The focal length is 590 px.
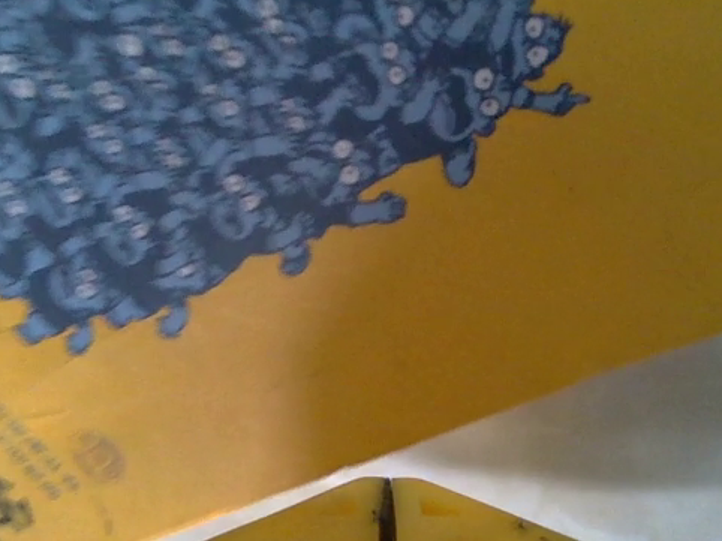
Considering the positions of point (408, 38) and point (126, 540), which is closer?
point (408, 38)

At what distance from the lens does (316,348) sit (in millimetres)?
80

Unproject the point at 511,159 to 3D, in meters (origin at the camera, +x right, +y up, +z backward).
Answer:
(0.018, 0.013, -0.069)

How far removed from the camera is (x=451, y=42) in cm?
6.5

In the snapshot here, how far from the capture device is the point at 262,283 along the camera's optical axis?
0.077m

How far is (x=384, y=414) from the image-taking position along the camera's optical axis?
83 mm

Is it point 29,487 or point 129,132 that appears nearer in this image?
point 129,132

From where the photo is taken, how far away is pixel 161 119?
0.070m

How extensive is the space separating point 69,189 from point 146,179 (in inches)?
0.43

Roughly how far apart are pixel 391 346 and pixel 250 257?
22 mm

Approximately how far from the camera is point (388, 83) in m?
0.066

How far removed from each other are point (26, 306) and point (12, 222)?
0.042ft

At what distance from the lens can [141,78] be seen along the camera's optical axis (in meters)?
0.069

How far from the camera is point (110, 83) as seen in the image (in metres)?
0.070

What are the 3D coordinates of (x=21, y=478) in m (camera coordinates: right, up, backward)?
(-0.058, -0.035, -0.101)

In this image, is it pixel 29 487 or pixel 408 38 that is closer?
pixel 408 38

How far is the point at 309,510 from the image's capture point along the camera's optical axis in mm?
78

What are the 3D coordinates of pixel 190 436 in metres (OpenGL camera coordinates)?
(-0.025, -0.025, -0.088)

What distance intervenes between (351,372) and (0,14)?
0.196ft

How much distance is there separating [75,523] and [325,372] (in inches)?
2.24

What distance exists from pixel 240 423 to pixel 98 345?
0.023 meters
